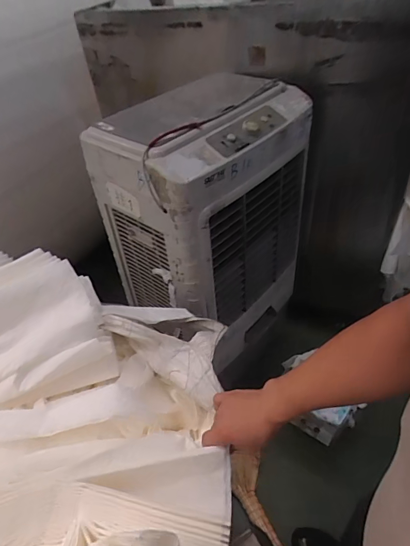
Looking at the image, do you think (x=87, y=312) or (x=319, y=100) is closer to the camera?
(x=87, y=312)

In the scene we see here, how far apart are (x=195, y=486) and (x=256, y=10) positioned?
1210 mm

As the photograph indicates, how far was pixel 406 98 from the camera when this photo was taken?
1274mm

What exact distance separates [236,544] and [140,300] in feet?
2.78

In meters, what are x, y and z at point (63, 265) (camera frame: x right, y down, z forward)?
(-0.313, -0.017, 0.845)

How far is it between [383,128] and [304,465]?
1.24 meters

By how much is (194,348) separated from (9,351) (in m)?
0.37

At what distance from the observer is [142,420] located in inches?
27.09

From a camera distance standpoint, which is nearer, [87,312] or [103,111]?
[87,312]

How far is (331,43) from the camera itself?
44.02 inches

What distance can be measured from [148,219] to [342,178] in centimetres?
98.3

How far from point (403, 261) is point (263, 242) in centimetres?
61.0

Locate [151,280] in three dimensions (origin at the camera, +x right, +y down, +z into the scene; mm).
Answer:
(-163, 24, 1159)

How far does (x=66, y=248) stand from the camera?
178.1 cm

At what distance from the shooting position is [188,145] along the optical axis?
874 mm

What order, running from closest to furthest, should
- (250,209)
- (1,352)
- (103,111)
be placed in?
(1,352) < (250,209) < (103,111)

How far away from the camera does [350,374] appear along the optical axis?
0.51 meters

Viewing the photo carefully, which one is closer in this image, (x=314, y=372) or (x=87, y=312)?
(x=314, y=372)

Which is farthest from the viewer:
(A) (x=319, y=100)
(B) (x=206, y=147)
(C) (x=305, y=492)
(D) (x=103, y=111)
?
(D) (x=103, y=111)

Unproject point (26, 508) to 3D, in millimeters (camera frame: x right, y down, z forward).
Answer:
(-254, 333, 543)

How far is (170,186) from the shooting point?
82.3 centimetres

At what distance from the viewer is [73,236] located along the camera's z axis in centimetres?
175.8

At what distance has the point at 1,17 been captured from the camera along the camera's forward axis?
50.99 inches
